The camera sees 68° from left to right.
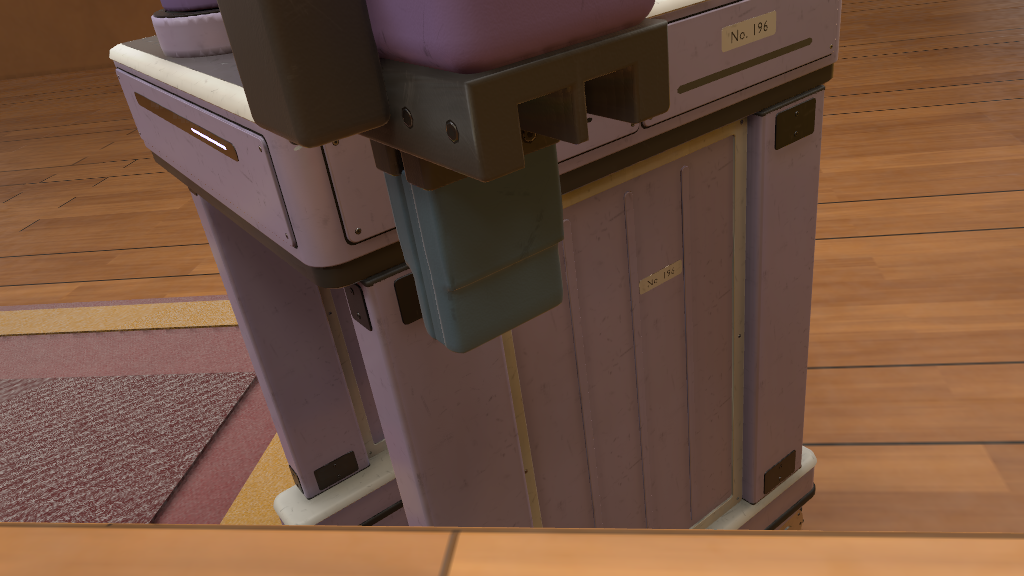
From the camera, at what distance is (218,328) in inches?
87.10

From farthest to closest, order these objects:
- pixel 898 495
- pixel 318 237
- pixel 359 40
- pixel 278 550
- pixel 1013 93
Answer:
1. pixel 1013 93
2. pixel 898 495
3. pixel 318 237
4. pixel 278 550
5. pixel 359 40

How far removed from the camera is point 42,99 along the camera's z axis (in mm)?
6052

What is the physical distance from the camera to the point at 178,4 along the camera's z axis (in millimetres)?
756

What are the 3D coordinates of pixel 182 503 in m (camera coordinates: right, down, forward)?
(-0.678, 0.444, 1.566)

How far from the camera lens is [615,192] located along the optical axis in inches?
30.69

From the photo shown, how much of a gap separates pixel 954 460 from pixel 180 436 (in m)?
1.624

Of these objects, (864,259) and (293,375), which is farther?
(864,259)

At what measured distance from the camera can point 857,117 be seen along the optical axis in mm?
3140

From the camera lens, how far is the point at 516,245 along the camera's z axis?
0.203m

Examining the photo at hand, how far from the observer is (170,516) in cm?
153.6

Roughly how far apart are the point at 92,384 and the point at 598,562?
6.589 ft

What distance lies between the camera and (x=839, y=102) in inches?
131.45

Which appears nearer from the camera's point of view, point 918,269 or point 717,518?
point 717,518

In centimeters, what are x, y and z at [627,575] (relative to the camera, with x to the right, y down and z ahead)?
(5.3, 13.2, 35.0)

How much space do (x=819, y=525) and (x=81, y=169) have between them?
4.067 meters

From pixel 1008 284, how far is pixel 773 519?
1.177 metres

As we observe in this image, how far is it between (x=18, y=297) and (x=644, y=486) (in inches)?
101.04

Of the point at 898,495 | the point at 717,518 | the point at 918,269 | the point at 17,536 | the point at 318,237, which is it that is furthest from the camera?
the point at 918,269

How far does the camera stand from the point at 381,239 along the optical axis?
0.604 metres

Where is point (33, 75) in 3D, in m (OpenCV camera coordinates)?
(-4.519, -2.007, 7.181)

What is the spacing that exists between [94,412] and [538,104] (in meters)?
2.041
